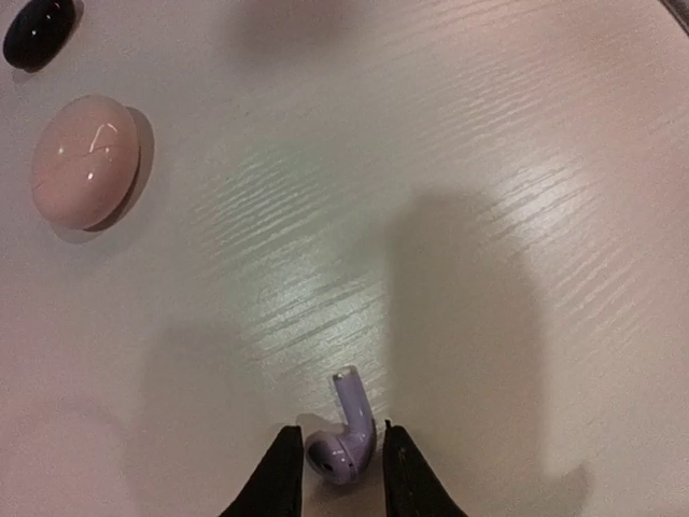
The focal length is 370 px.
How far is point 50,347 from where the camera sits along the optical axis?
11.2cm

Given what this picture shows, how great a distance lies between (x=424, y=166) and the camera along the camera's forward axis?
103mm

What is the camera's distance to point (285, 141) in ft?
0.358

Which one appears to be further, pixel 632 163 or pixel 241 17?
pixel 241 17

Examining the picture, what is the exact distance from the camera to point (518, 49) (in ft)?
0.342

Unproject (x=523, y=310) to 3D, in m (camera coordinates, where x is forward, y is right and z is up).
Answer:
(0.096, 0.052, -0.016)

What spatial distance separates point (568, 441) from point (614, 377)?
0.081 ft

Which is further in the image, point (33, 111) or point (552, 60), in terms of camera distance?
point (33, 111)

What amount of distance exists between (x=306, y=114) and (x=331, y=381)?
81 mm

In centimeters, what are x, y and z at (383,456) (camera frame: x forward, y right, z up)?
(9.3, 1.2, -5.7)

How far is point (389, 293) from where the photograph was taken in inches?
3.97

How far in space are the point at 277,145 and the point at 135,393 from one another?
9.6 centimetres

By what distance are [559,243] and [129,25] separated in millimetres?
193

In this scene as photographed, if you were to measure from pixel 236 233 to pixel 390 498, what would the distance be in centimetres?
8.8

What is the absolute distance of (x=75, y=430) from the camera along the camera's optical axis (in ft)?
0.353

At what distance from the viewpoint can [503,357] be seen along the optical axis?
0.095m

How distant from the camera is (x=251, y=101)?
112 millimetres

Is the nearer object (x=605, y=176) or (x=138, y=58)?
(x=605, y=176)

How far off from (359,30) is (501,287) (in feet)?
0.315

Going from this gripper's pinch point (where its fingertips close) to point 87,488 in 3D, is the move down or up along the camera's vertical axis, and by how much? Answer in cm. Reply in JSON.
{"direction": "down", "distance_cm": 4.4}

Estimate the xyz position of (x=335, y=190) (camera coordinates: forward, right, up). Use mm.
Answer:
(106, -2, 18)

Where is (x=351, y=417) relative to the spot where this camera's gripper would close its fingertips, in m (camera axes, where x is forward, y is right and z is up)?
(0.003, 0.003, 0.007)

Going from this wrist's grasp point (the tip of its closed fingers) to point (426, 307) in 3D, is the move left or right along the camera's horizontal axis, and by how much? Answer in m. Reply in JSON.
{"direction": "right", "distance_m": 0.023}

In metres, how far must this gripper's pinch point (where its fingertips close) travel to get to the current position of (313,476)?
0.017

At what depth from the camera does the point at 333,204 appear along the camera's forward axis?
0.345ft
